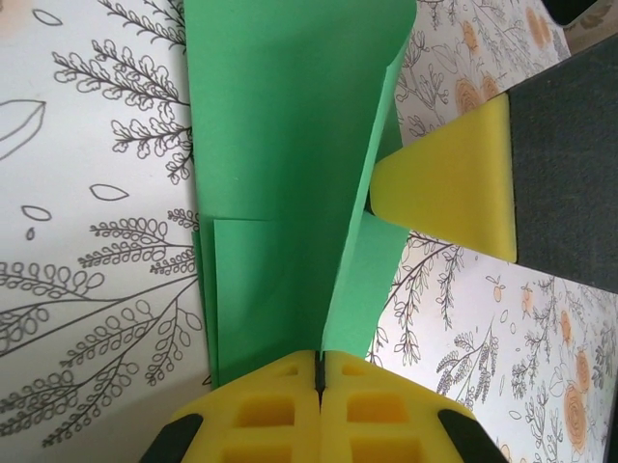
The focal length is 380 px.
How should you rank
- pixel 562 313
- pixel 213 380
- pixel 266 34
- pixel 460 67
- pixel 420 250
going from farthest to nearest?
pixel 562 313 > pixel 460 67 > pixel 420 250 > pixel 266 34 > pixel 213 380

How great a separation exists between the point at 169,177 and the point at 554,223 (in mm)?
82

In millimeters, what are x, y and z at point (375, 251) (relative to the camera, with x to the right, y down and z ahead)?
(21, 6, 126)

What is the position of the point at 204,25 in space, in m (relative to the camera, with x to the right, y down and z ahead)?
(-0.028, -0.053, 0.096)

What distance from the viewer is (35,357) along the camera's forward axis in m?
0.065

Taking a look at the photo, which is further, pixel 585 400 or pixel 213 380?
pixel 585 400

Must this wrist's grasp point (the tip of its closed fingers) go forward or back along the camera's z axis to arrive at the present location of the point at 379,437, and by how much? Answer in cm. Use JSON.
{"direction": "back", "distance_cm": 3.7}

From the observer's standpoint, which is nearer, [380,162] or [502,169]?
[502,169]

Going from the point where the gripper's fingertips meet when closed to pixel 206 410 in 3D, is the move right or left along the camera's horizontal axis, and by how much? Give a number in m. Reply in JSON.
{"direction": "left", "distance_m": 0.020}

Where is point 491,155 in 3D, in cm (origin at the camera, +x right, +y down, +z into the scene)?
(3.6, -1.5, 7.5)

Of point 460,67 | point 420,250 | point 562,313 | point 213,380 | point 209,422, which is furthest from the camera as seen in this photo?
point 562,313

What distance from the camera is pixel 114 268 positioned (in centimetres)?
7.6

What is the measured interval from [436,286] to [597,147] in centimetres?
9.5

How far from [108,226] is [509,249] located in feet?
0.267

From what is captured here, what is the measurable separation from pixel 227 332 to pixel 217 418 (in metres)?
0.026

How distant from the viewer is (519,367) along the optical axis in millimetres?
194

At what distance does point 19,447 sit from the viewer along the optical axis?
0.061 meters

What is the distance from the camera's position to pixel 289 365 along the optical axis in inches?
3.22

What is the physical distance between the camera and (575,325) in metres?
0.270

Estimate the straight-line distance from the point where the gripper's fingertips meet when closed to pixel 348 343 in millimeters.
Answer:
21

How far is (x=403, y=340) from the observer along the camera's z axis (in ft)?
0.438

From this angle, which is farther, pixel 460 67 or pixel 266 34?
pixel 460 67

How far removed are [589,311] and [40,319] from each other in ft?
1.195

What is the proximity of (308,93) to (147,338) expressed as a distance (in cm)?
8.0

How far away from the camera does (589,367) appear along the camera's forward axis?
27.5 cm

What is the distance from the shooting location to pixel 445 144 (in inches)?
3.26

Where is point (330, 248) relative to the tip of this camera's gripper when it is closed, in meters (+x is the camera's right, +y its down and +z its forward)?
(0.003, -0.030, 0.007)
